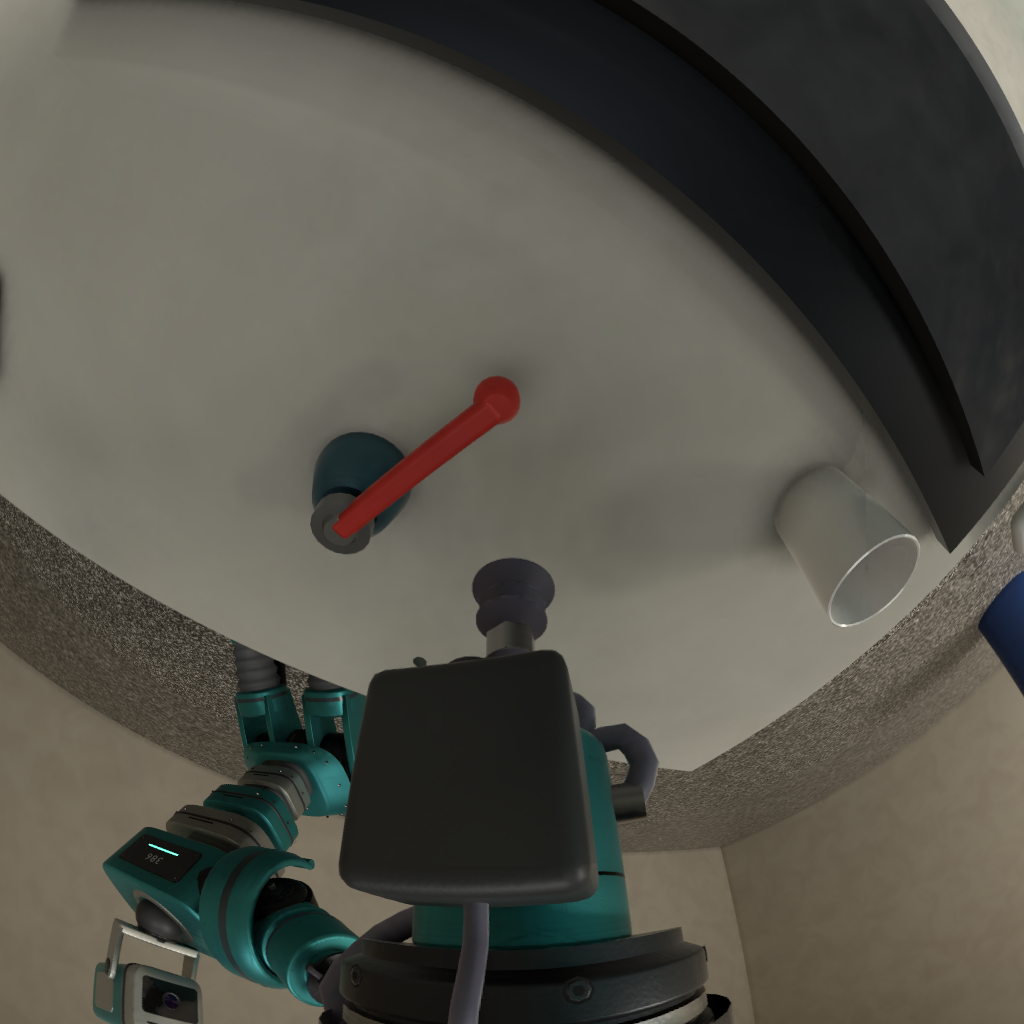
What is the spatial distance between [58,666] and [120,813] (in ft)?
3.780

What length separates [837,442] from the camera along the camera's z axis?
0.277 metres

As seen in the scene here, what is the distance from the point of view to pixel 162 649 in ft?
5.450

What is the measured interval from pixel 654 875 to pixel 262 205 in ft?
19.910

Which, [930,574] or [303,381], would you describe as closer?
[303,381]

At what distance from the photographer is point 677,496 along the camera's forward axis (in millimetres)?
301

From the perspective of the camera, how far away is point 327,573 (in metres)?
0.333

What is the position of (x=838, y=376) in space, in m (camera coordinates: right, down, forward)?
(0.218, -0.090, 0.237)

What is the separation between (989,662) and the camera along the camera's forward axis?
2478 millimetres

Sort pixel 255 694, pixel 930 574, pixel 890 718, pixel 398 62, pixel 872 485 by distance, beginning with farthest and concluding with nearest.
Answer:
pixel 890 718 → pixel 255 694 → pixel 930 574 → pixel 872 485 → pixel 398 62

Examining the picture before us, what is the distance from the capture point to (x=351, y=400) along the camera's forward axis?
0.834 ft

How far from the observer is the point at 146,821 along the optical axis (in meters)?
1.940

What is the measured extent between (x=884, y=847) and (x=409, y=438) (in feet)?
20.463

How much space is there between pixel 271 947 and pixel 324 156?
24.80 inches

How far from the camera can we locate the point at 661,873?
3.963 meters

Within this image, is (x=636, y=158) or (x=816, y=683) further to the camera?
(x=816, y=683)

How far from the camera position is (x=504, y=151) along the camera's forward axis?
17.7cm

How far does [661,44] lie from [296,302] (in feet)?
0.767

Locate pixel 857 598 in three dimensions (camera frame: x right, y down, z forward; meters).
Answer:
(0.261, 0.065, 0.267)

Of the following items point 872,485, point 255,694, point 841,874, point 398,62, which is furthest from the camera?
point 841,874

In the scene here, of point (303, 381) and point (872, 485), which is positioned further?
point (872, 485)

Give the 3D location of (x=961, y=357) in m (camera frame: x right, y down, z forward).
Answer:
(0.295, -0.101, 0.177)

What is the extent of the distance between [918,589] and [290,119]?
727 millimetres
